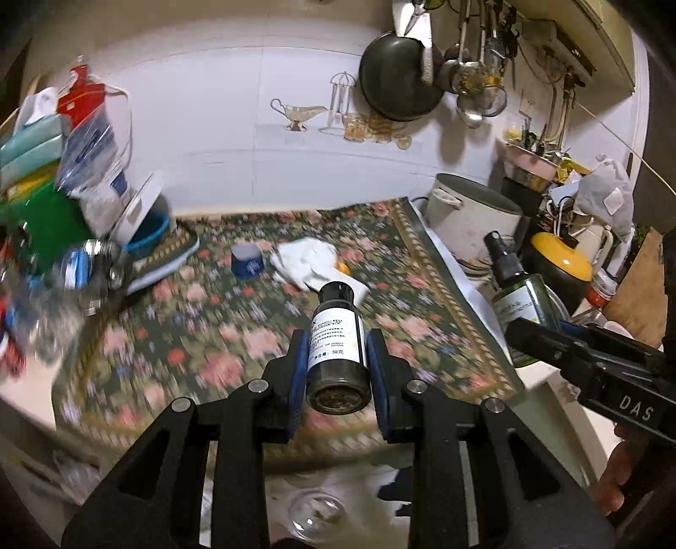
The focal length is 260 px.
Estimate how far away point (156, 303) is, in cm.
37.8
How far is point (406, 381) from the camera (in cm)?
8.0
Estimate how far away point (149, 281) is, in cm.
38.9
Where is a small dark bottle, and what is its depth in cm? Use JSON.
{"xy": [337, 355], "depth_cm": 10.1}
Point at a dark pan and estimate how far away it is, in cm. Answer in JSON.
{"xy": [397, 78], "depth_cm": 43.1}
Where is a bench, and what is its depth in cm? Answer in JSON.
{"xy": [545, 376], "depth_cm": 35.3}
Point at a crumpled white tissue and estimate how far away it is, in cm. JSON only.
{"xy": [306, 264], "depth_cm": 45.5}
